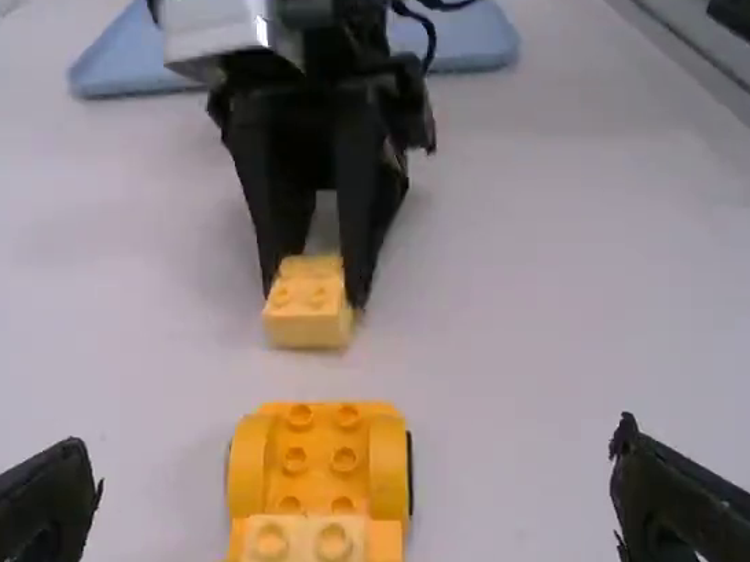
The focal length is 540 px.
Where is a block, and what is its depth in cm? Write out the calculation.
Location: (307, 312)
Endpoints: (308, 256), (308, 348)
Span in pixels = 348 − 256 = 92 px
Actual span ≈ 4.1 cm
Distance = focal length × actual span / span in pixels = 540 × 4.1 / 92 = 24.1 cm
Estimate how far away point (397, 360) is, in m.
0.228
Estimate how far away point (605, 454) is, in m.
0.192
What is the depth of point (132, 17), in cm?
57.1
